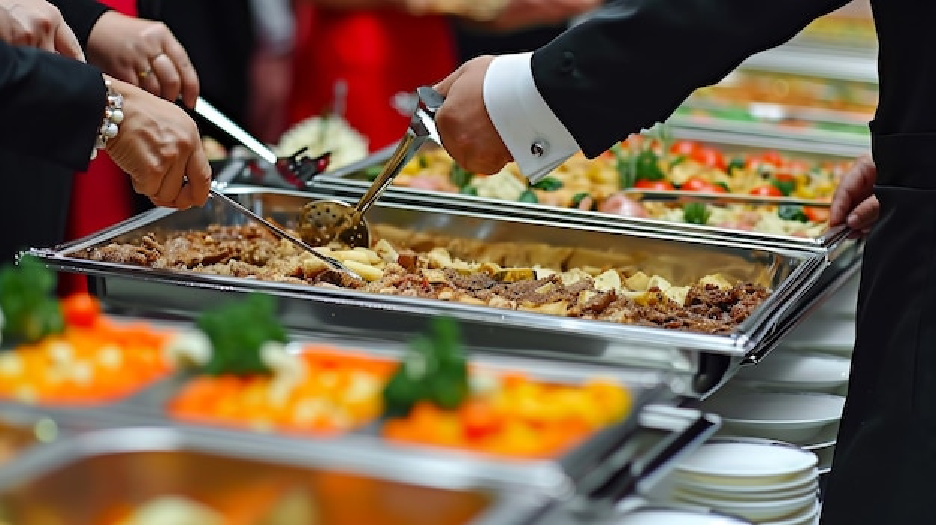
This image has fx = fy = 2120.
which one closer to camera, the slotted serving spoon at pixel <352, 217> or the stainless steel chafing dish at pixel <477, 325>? stainless steel chafing dish
